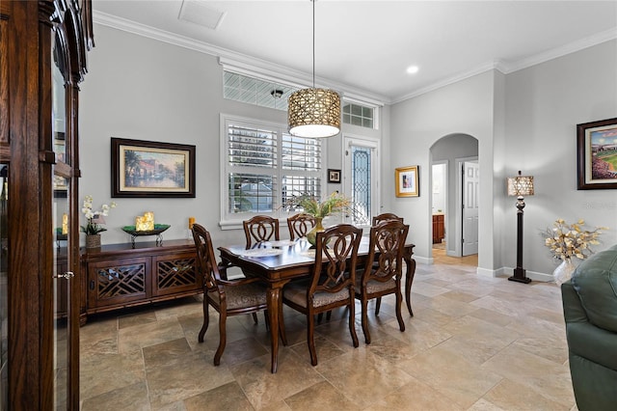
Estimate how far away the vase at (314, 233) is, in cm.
294.3
